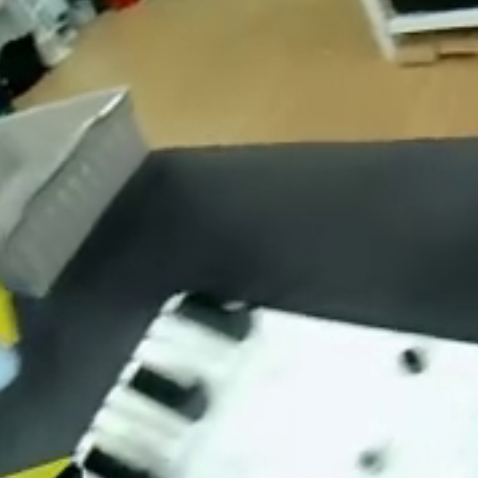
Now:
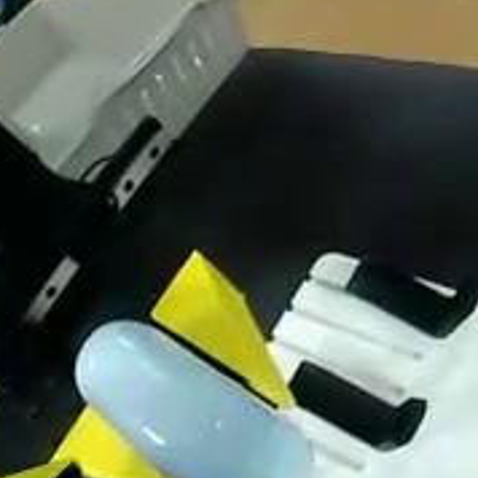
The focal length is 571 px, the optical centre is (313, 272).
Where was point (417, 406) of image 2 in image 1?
[196, 382]
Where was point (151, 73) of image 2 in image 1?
[63, 178]
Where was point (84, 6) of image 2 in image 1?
[27, 126]
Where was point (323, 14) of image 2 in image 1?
[276, 109]
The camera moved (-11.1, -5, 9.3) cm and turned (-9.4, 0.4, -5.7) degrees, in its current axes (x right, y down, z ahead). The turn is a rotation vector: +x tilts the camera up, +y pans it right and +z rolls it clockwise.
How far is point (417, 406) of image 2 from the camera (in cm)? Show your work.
In image 1: (196, 382)
Lens distortion: too large to triangulate
Estimated depth ≈ 21.8 cm
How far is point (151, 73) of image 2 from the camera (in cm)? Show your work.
In image 1: (63, 178)
Lens distortion: too large to triangulate
Estimated depth ≈ 38.8 cm
